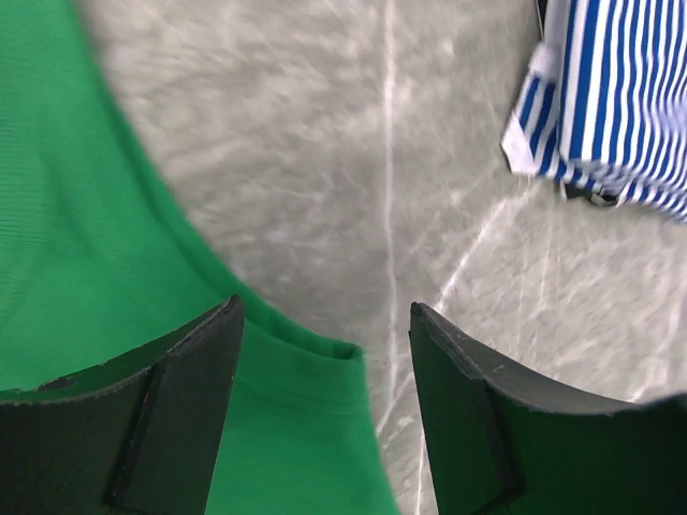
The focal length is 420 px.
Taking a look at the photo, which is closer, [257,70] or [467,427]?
[467,427]

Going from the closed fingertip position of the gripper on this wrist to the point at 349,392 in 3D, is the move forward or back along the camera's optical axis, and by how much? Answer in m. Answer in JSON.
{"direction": "forward", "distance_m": 0.038}

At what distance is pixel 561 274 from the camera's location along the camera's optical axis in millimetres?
262

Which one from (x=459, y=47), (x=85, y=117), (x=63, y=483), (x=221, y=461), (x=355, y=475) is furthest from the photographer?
(x=459, y=47)

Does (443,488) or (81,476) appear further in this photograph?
(443,488)

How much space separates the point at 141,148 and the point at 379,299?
12.4 cm

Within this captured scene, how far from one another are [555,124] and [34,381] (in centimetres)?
26.4

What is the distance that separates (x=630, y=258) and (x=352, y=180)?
220 mm

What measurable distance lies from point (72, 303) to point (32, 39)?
0.090 meters

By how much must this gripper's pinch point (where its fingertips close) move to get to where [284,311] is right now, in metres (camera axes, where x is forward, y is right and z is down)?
(0.040, -0.020, 0.005)

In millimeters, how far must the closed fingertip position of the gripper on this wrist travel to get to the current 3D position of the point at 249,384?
55

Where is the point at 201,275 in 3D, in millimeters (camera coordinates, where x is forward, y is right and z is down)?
(169, -57, 6)

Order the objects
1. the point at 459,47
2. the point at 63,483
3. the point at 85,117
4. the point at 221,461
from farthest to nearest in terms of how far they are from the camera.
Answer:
the point at 459,47, the point at 221,461, the point at 85,117, the point at 63,483

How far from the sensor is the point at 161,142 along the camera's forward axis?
0.165 metres

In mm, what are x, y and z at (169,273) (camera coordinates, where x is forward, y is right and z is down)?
(164, -68, 5)

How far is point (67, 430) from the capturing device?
0.057m

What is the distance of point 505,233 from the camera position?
24.1 cm

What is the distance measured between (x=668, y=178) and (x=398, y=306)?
0.521ft

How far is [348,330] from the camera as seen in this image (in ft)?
0.665

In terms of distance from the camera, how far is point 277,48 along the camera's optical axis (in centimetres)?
18.3

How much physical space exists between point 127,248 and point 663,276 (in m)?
0.353

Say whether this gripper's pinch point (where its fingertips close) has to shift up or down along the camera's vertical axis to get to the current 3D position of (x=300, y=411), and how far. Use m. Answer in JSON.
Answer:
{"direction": "down", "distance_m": 0.049}

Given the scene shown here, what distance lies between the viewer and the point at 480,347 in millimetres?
102

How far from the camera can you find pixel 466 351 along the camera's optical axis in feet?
0.321

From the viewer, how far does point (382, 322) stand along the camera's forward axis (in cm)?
21.0

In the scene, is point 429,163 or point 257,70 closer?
point 257,70

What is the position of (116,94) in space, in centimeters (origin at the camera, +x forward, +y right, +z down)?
(15.8, -8.6, -6.3)
